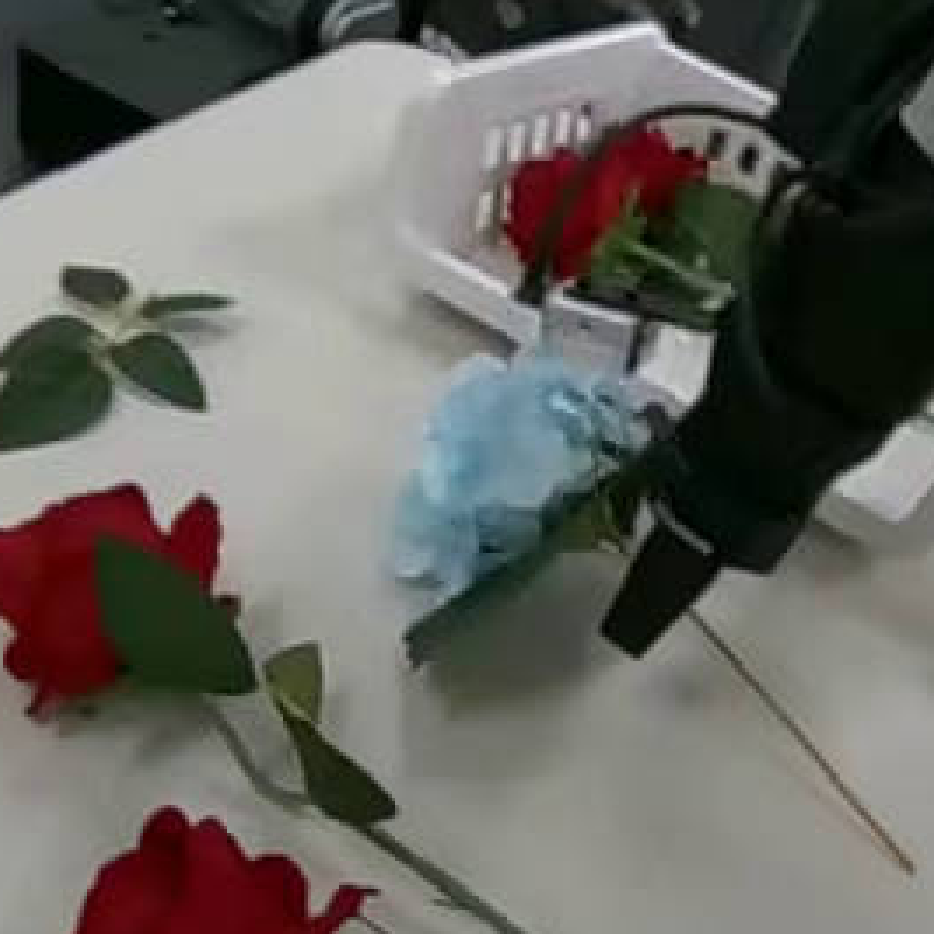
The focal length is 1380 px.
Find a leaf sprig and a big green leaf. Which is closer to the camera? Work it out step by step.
Leaf sprig: at (61, 379), depth ≈ 62.4 cm
Big green leaf: at (166, 627), depth ≈ 45.0 cm
Depths: 45.0 < 62.4
Answer: big green leaf
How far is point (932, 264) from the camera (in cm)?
47.1
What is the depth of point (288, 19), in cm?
223.6
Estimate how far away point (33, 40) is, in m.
2.223
